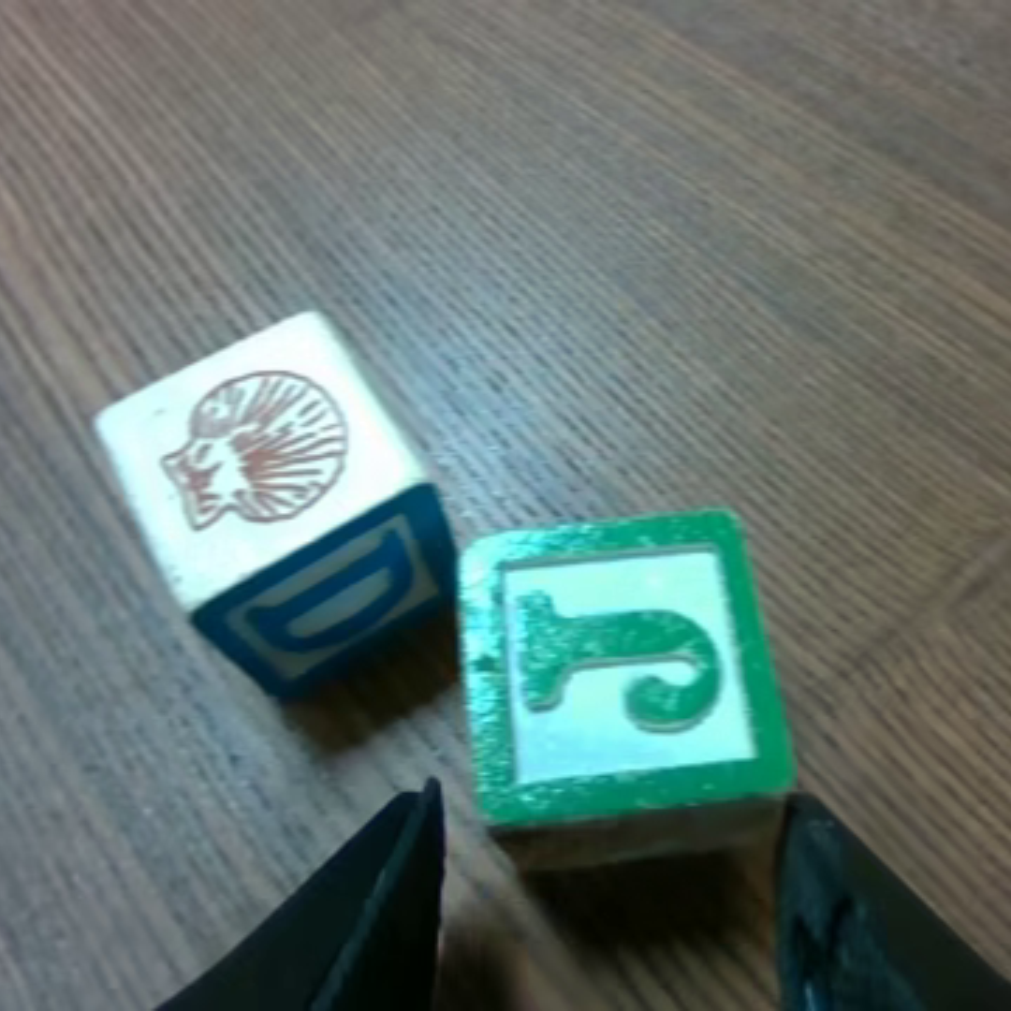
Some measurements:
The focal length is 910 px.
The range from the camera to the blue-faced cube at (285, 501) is 100 millimeters.
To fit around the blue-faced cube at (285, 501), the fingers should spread 30 millimeters.
